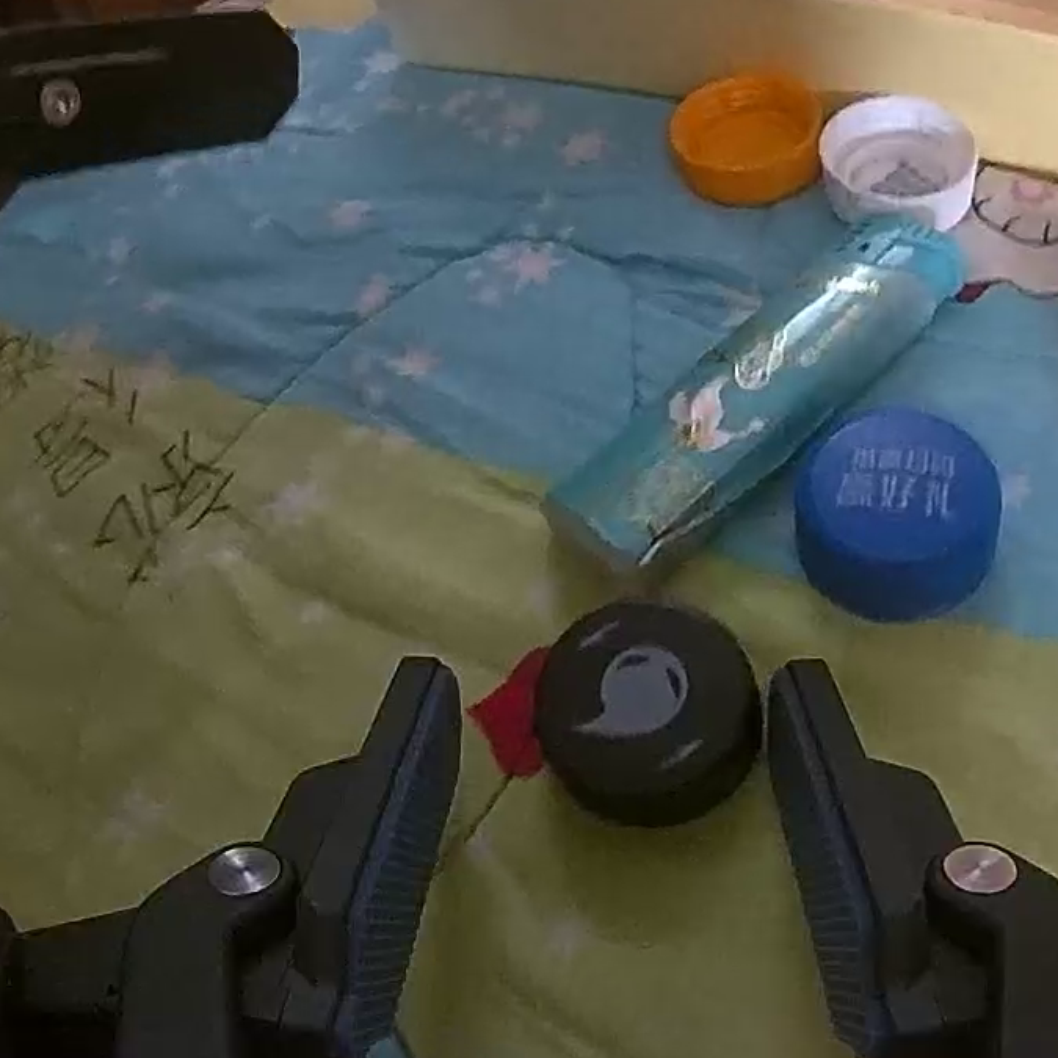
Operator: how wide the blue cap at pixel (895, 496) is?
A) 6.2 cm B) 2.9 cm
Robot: B
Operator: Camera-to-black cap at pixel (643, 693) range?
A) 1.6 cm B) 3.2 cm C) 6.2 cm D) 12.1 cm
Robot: D
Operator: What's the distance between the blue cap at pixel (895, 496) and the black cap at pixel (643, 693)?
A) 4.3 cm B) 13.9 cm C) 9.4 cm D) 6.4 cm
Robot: A
